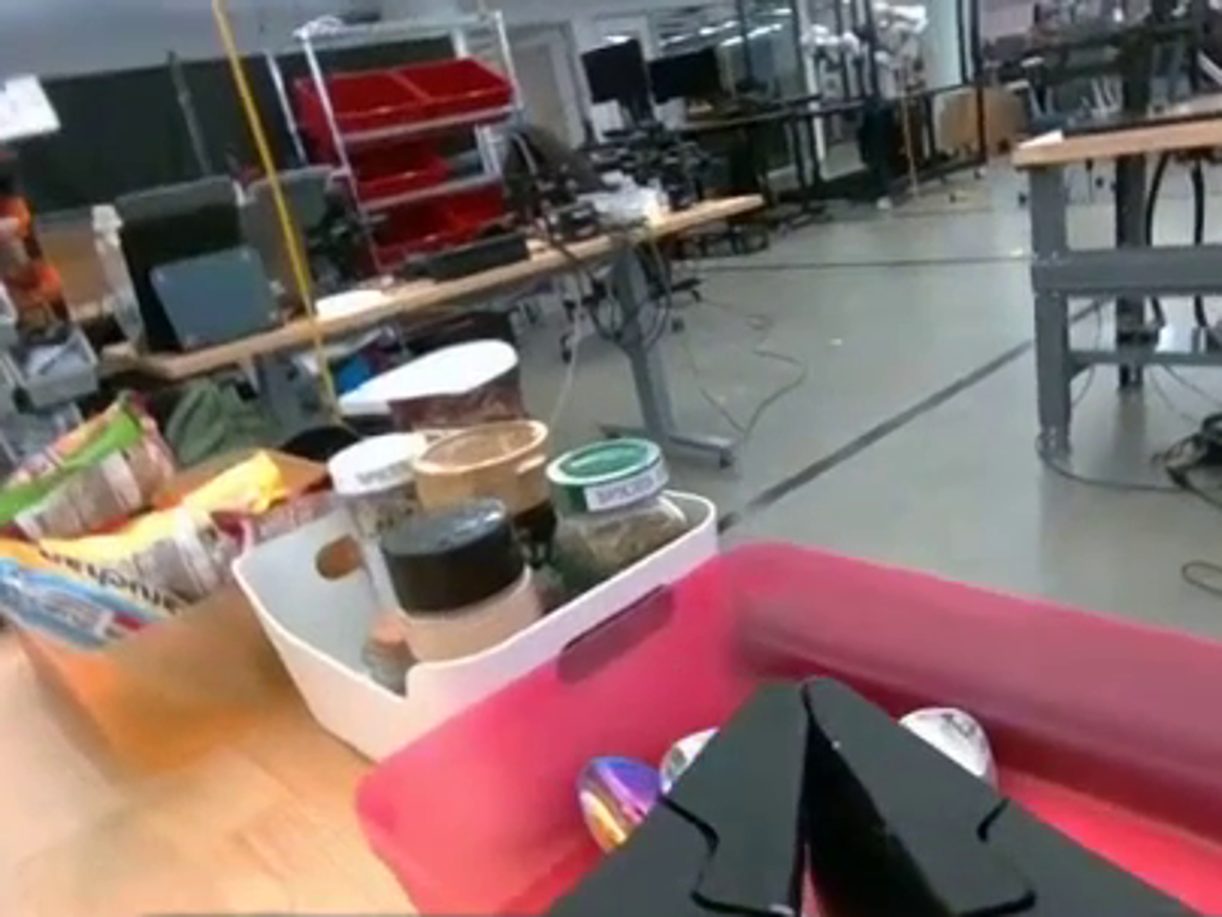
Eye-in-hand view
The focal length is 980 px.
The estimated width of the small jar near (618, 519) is 5 centimeters.
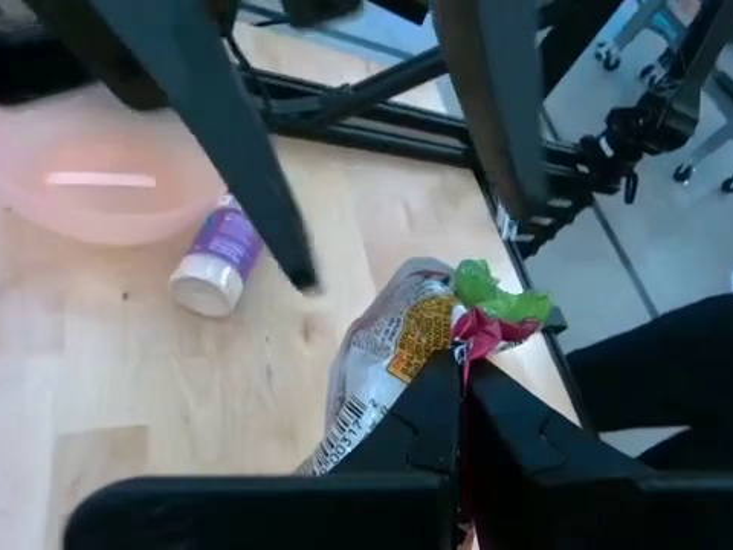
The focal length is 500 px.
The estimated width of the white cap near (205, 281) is 5 centimeters.
